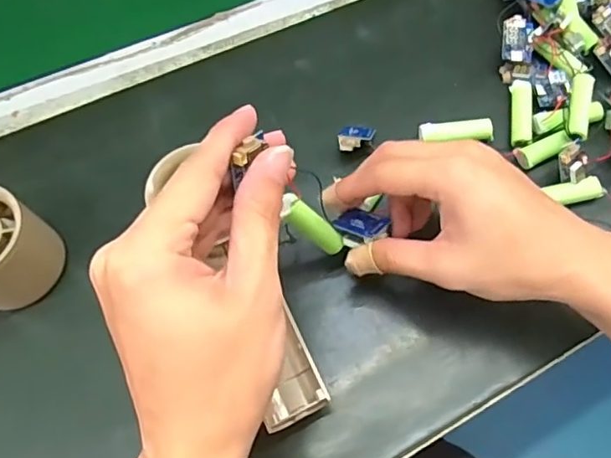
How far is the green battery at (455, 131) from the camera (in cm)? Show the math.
Edges: (418, 130), (493, 130)
True size: about 5.2 cm
Size in the image = 493 - 418 = 75 px
Focal length: about 550 px
Depth = focal length * true size / size in the image = 550 * 5.2 / 75 = 38.1 cm
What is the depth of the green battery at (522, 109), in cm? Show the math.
Edges: (520, 79), (521, 146)
True size: about 4.6 cm
Size in the image = sqrt((521 - 520)^2 + (146 - 79)^2) = 67 px
Depth = focal length * true size / size in the image = 550 * 4.6 / 67 = 37.8 cm
